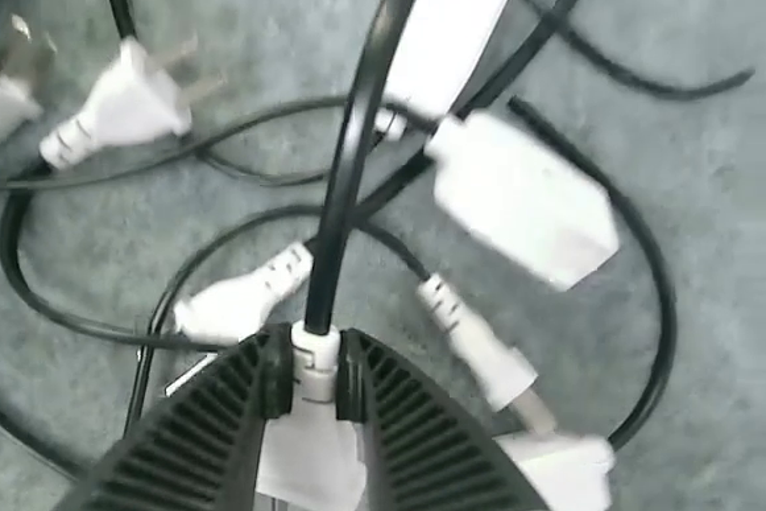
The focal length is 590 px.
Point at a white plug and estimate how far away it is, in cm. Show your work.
Pixel: (524, 202)
Opposite edges: (433, 138), (605, 259)
Size in the image = sqrt((605 - 433)**2 + (259 - 138)**2) = 210 px
Physical size ~ 5.7 cm
Depth = focal length * physical size / size in the image = 590 * 5.7 / 210 = 16.0 cm
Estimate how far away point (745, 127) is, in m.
0.196
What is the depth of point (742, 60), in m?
0.199
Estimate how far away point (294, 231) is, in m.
0.173
